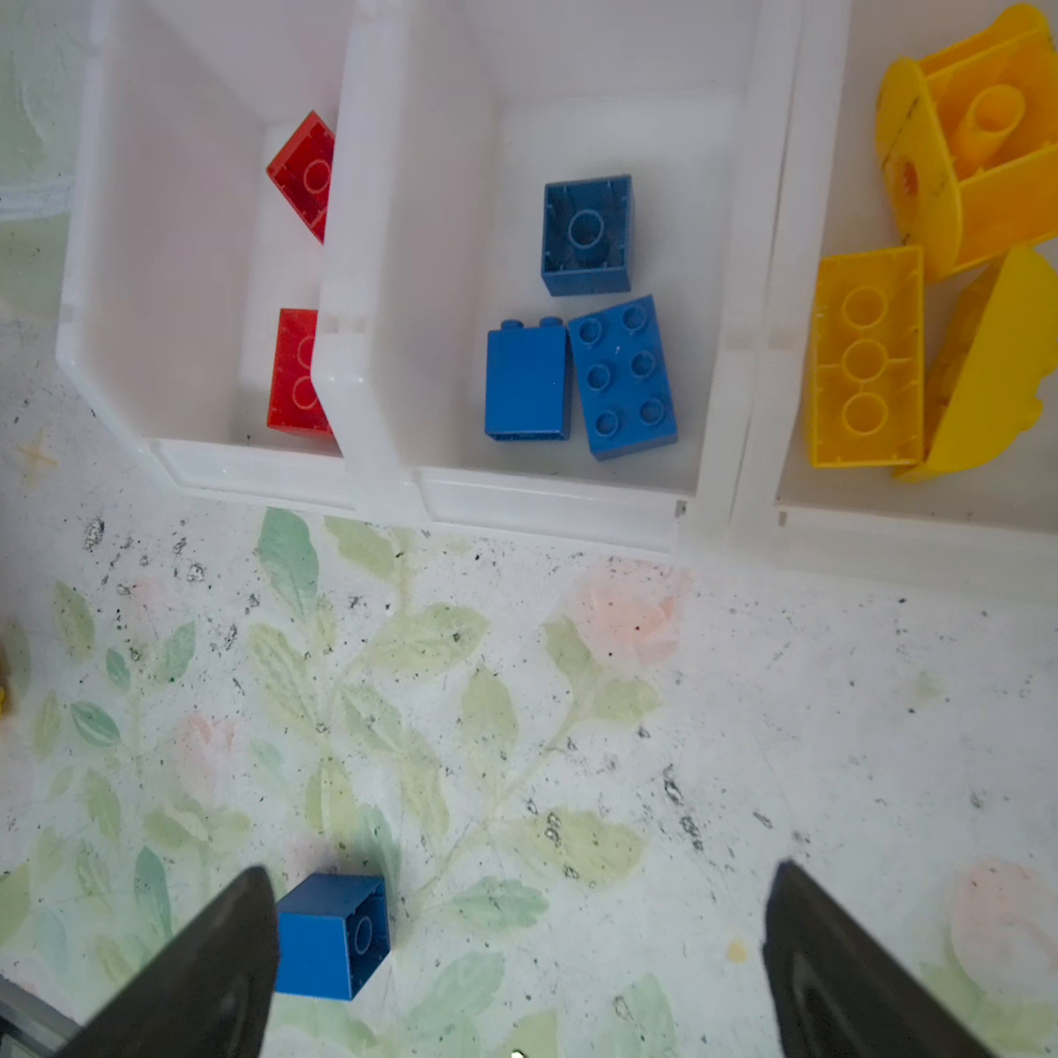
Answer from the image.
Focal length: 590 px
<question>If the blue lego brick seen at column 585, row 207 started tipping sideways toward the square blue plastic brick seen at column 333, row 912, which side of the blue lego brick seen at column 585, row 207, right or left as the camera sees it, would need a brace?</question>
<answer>left</answer>
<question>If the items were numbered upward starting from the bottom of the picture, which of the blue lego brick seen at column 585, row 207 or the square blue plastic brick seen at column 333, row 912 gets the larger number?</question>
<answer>the blue lego brick</answer>
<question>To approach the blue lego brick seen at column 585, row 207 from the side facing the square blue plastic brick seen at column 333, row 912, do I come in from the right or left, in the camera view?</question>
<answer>left</answer>
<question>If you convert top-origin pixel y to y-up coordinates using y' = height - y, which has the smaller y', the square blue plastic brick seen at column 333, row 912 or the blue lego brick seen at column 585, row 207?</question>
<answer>the square blue plastic brick</answer>
